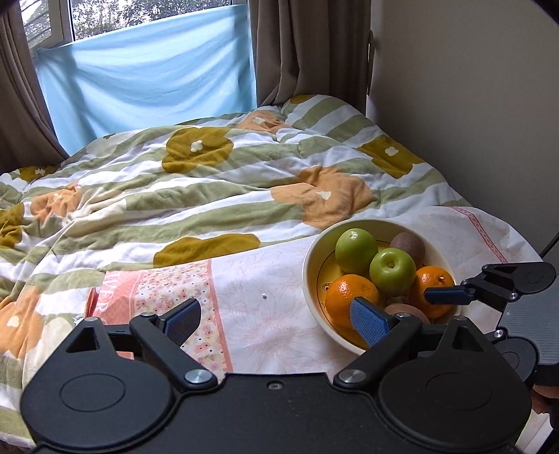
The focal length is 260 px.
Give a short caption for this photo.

Black gripper reaching toward fruit

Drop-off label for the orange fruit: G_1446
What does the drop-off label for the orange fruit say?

The drop-off label for the orange fruit says G_1446.

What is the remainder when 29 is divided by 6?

The remainder when 29 is divided by 6 is 5.

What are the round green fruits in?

In a round bowl

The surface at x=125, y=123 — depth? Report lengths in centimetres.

about 113.3 centimeters

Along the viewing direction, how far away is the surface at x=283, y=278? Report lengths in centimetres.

about 32.0 centimeters

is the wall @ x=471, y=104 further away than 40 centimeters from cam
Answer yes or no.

yes

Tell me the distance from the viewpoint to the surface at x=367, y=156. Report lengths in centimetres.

about 83.3 centimeters

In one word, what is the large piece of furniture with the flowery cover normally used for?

Sleeping

